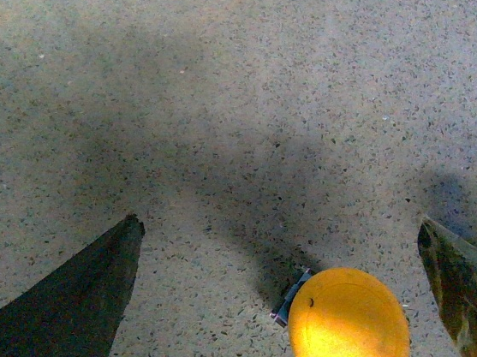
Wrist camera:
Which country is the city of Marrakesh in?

Marrakesh is in Morocco.

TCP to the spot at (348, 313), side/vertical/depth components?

Right by 2.4 centimeters, down by 2.7 centimeters, back by 1.0 centimeters

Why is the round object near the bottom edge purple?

The round object near the bottom edge isn't purple; it's orange.

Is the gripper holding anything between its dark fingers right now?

No, the fingers are open and don't appear to be holding anything.

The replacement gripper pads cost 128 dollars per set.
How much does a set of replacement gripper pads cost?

128 dollars

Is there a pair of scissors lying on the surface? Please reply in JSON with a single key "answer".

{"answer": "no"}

